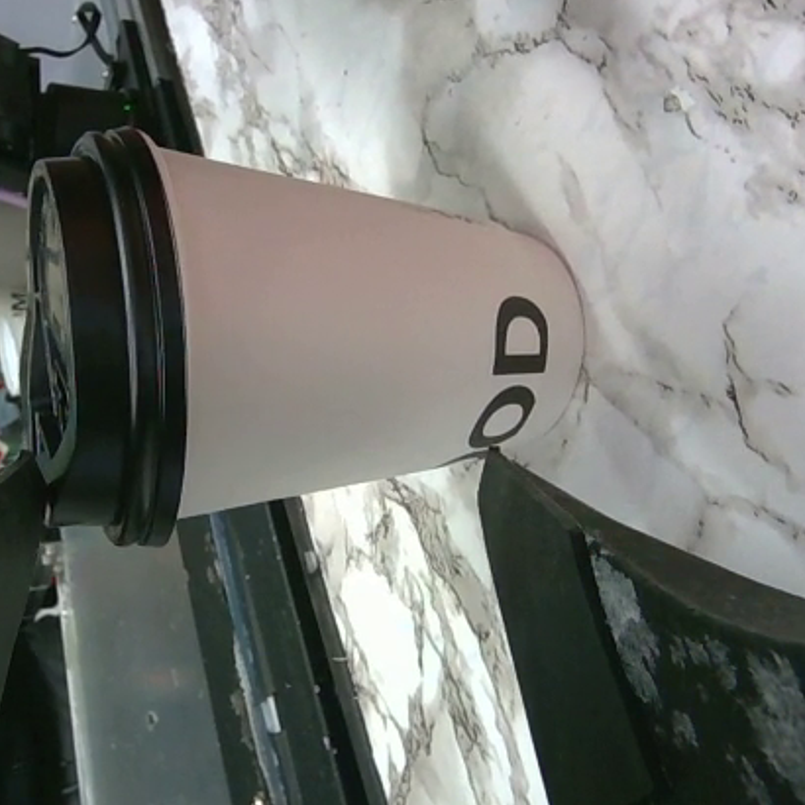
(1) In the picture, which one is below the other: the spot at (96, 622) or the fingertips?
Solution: The spot at (96, 622).
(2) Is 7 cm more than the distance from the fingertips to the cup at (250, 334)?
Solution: Yes.
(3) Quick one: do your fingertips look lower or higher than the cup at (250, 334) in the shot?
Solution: Lower.
